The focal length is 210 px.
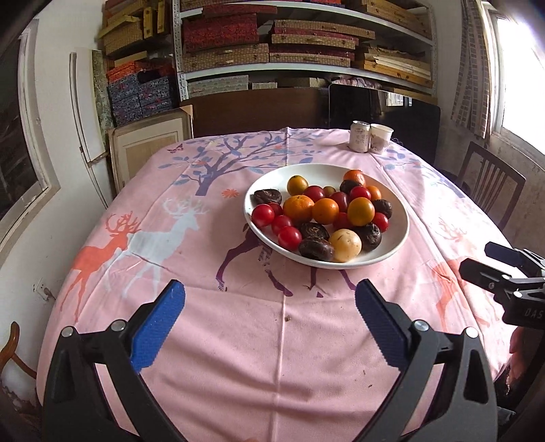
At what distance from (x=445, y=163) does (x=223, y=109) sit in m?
1.699

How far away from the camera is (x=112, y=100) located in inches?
40.17

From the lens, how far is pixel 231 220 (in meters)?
0.333

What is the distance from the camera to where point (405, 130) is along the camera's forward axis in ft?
3.837

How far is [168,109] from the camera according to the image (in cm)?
116.4

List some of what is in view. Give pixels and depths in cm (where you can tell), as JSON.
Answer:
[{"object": "pink deer-print cloth", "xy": [204, 340], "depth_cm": 18.0}, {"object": "wooden chair", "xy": [491, 190]}, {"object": "paper cup", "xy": [380, 137], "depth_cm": 52.7}, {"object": "drink can", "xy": [360, 135], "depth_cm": 54.0}, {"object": "white bowl", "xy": [396, 238], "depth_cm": 25.1}]

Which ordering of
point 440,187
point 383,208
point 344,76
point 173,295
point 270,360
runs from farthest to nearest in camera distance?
point 344,76, point 440,187, point 383,208, point 270,360, point 173,295

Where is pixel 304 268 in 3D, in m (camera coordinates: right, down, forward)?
(0.042, 0.055, 0.251)

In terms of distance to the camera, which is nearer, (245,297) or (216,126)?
(245,297)

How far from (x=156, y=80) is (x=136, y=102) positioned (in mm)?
222

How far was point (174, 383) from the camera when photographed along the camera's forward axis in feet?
0.456

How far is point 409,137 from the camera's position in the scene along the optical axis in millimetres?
1191

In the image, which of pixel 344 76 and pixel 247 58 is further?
pixel 344 76

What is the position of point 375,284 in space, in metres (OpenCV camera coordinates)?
(0.129, 0.074, 0.226)

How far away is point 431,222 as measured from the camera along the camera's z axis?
1.003 feet

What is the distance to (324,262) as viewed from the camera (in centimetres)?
21.5

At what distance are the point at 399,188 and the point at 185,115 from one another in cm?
123.0

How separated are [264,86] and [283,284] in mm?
1317
